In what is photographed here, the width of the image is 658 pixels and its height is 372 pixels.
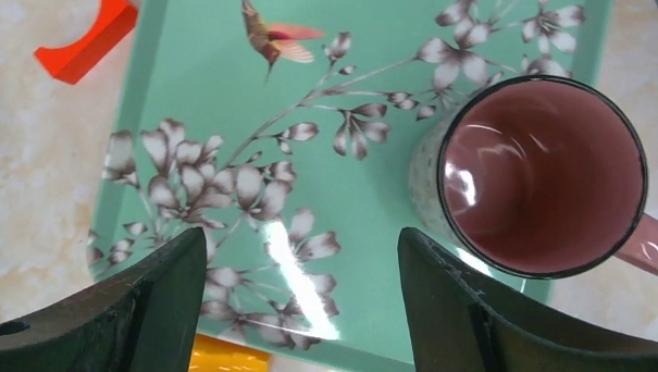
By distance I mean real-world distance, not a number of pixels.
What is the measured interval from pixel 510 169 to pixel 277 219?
158mm

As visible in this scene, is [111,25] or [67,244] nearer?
[111,25]

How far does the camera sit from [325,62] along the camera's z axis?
1.067 feet

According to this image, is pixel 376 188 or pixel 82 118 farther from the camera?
pixel 82 118

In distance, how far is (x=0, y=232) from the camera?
34.8cm

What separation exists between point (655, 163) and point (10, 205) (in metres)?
0.459

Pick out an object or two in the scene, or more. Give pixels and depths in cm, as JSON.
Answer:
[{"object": "teal tray", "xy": [376, 14], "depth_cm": 32.3}, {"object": "pink cup", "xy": [542, 178], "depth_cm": 28.9}, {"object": "small orange block", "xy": [224, 368], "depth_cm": 31.3}]

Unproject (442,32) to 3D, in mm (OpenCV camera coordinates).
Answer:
(77, -105, 320)

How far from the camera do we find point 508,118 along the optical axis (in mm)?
276

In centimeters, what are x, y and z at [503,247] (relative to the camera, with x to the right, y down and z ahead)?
(9.9, 3.5, 27.3)

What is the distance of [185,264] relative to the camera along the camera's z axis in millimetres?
120

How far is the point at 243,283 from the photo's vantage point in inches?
12.97

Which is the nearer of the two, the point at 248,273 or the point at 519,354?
the point at 519,354

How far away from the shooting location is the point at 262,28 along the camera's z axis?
32.9 centimetres

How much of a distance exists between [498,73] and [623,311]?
17.7cm

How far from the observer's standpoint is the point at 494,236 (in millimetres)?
300

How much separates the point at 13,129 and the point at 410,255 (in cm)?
34.7

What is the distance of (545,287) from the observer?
0.312 metres
